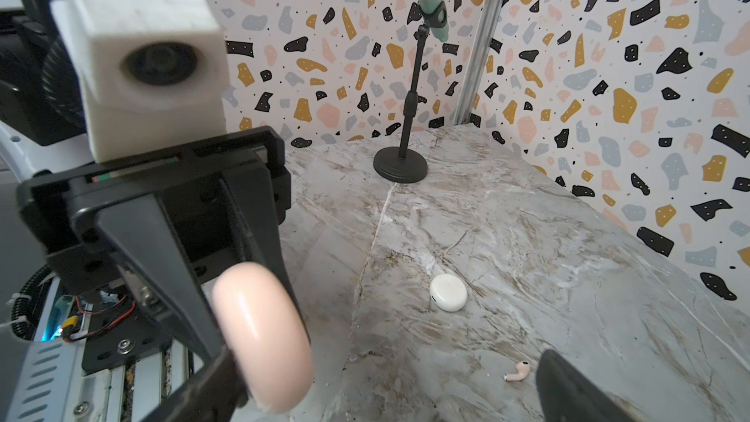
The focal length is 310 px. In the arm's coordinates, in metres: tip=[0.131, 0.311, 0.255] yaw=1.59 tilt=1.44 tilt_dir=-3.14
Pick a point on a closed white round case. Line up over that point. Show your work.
Closed white round case: at (448, 292)
Where the gripper would land: below the image
Offset right in the image ≈ 0.111 m
Offset up in the image ≈ 0.210 m
Image right, in the arm's axes = (cos(yaw), sin(yaw)) = (cos(1.59), sin(1.59)) = (-0.019, 1.000)
Image up, in the arm's axes = (-sin(yaw), cos(yaw)) = (-1.000, -0.019)
Move = offset right × image right + offset up × image up = 0.111 × (-0.019, 1.000) + 0.210 × (-1.000, -0.019) = (-0.212, 0.107) m
New position = tip + move = (0.131, 0.311) + (-0.212, 0.107) = (-0.081, 0.418) m
Length of the move = √((-0.212)² + 0.107²) = 0.237 m
Lined up before moving (within 0.02 m)? 0.237 ≥ 0.02, so no
